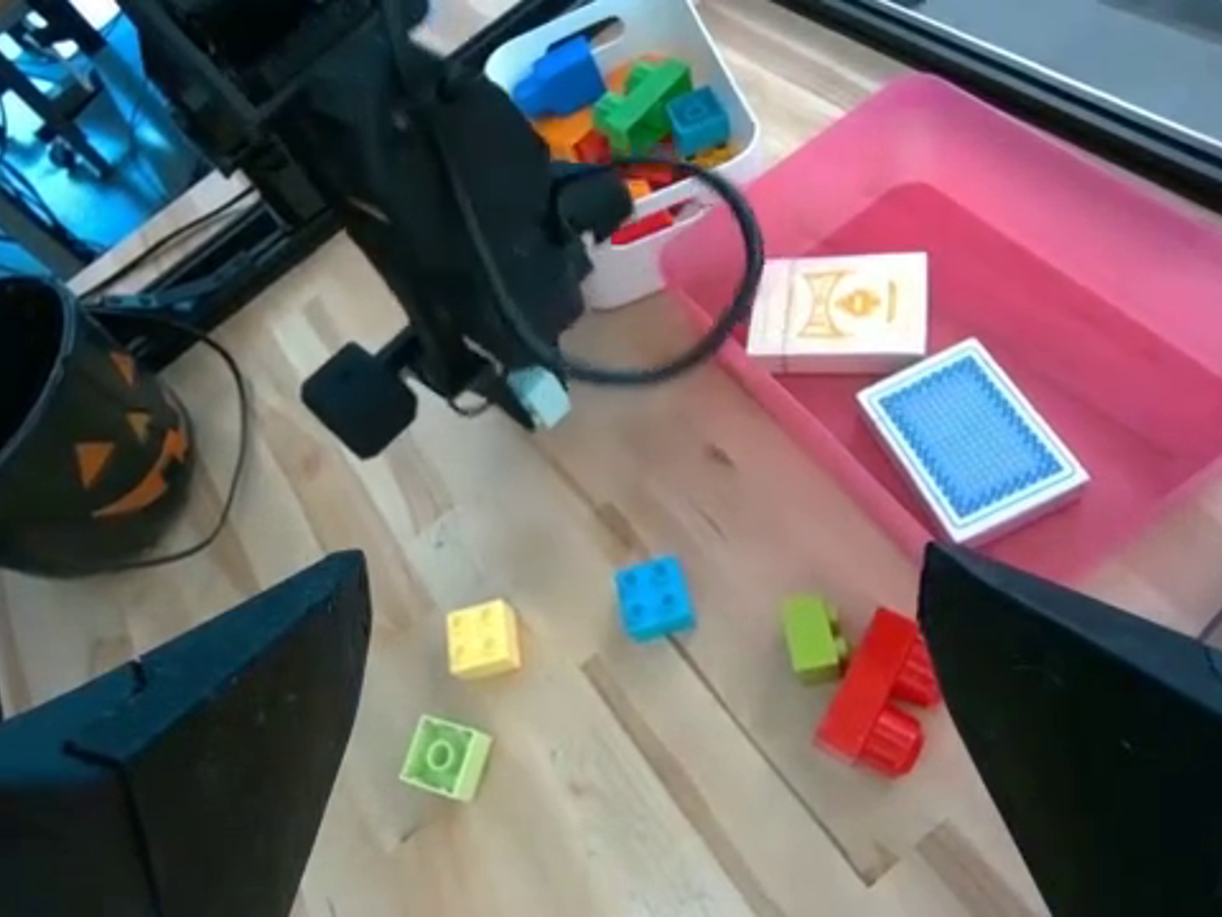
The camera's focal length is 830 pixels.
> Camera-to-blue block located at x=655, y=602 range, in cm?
40.4cm
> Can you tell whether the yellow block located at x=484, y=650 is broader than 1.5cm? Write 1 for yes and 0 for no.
1
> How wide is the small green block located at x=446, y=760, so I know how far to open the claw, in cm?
3.6cm
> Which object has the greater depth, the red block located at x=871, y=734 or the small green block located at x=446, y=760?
The small green block
